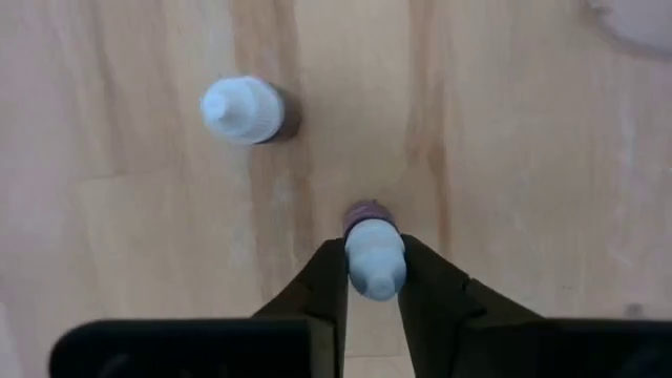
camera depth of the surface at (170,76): 12 cm
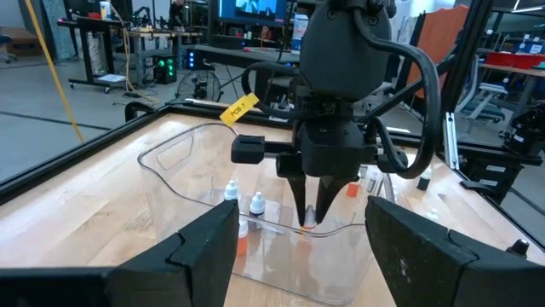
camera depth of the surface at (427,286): 7 cm
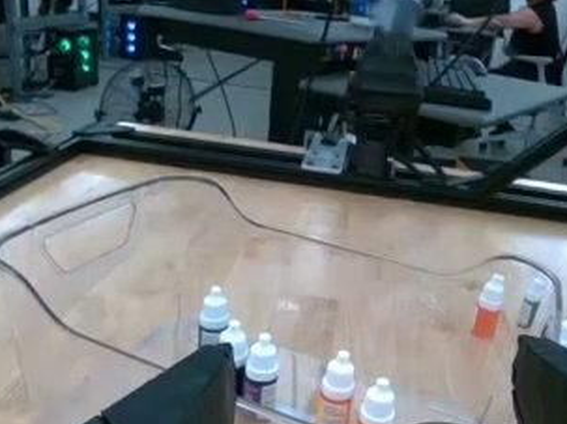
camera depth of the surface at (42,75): 428 cm
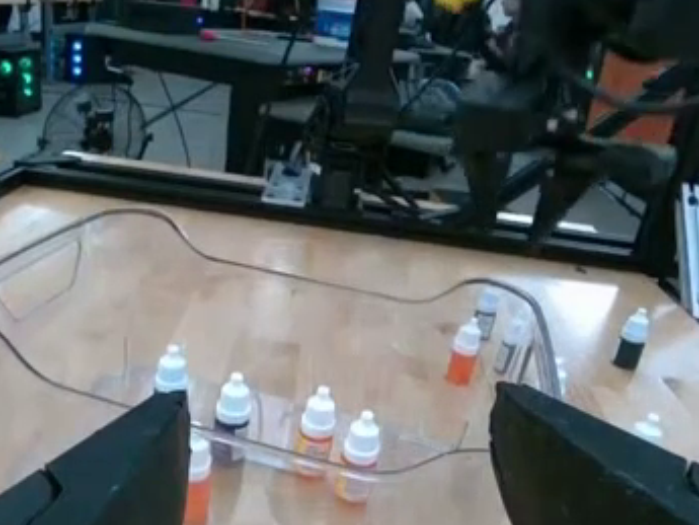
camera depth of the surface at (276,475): 26 cm
